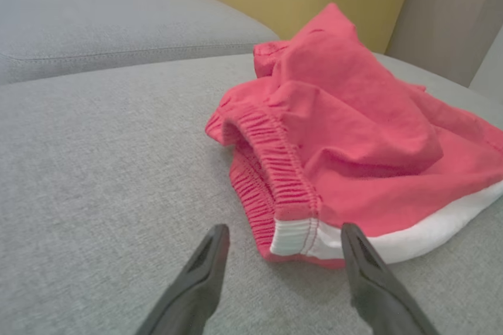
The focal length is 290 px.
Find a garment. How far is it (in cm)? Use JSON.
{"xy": [359, 152], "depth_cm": 15.4}
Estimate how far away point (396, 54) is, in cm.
81.8
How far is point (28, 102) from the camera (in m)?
0.209
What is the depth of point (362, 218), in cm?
14.5
